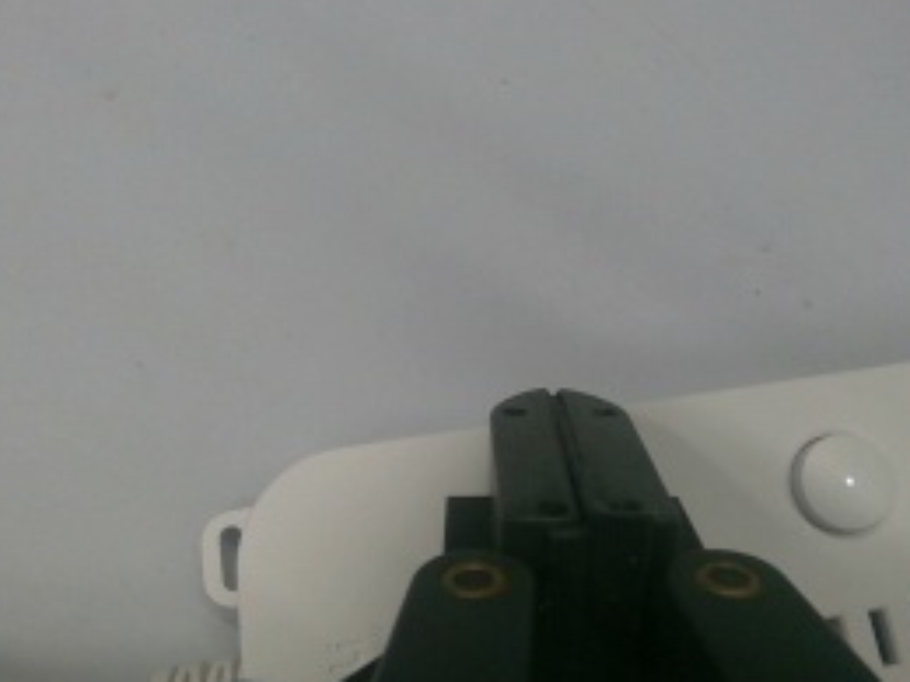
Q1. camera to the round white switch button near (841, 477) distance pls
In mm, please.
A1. About 117 millimeters.

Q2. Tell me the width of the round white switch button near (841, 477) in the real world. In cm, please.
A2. About 1.5 centimeters.

